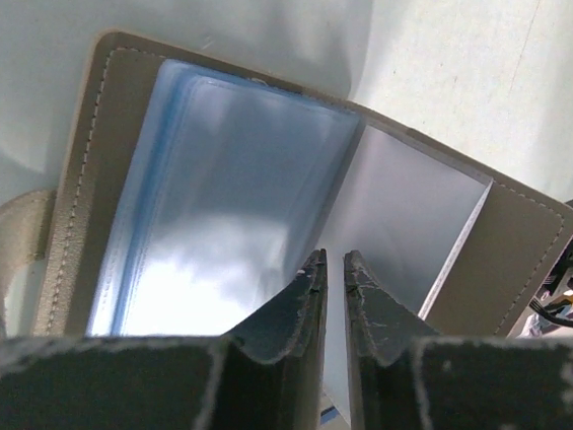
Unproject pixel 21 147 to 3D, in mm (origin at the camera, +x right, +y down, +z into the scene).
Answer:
(-60, -16, 107)

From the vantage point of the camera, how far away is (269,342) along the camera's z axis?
7.5cm

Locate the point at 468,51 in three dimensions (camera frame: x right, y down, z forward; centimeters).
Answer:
(7.1, -6.5, 16.3)

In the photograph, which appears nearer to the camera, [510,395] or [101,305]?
[510,395]

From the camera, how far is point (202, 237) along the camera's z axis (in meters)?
0.133

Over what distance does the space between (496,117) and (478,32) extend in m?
0.049

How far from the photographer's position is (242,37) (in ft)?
0.387

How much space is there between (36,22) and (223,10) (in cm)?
4.1

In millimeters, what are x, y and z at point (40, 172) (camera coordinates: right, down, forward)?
(-59, -10, 112)

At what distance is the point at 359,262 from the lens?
13.0cm

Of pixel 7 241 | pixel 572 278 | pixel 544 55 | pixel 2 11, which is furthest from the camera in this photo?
pixel 572 278

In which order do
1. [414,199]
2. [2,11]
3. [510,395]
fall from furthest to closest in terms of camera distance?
[414,199], [2,11], [510,395]

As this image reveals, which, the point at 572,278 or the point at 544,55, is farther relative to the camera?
the point at 572,278

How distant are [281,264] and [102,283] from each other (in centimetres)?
5.8

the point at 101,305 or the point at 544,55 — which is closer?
the point at 101,305

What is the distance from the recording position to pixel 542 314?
0.340m

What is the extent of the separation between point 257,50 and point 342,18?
1.15 inches

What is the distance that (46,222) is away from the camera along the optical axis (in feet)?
0.391

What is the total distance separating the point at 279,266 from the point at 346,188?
3.7cm

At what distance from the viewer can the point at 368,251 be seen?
0.151 metres

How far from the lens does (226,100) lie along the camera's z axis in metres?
0.112

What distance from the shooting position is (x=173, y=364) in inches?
1.36

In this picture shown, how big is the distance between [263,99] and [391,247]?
65 millimetres
